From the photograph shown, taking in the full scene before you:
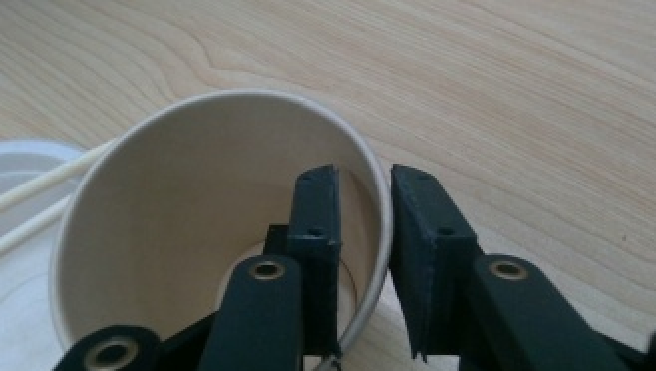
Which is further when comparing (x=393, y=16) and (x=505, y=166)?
(x=393, y=16)

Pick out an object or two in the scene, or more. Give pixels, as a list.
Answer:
- cup (194, 204)

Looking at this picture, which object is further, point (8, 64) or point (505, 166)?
point (8, 64)

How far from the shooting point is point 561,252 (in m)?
0.166

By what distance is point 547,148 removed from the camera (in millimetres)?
186

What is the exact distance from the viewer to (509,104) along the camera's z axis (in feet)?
0.650

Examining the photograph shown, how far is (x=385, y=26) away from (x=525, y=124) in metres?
0.090

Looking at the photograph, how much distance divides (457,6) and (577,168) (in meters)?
0.108

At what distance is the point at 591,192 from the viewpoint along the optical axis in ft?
0.573

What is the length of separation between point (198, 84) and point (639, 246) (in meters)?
0.213

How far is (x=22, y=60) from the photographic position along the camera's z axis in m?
0.259

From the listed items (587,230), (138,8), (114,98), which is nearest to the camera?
(587,230)

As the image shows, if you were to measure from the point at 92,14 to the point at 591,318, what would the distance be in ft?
1.021

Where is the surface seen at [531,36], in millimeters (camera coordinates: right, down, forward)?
(102, -75, 215)

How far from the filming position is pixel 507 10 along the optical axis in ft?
0.738

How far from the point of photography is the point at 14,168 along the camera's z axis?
17.4 centimetres

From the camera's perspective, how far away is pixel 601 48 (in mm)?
206

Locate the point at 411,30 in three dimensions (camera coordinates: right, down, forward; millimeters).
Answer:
(44, -82, 227)
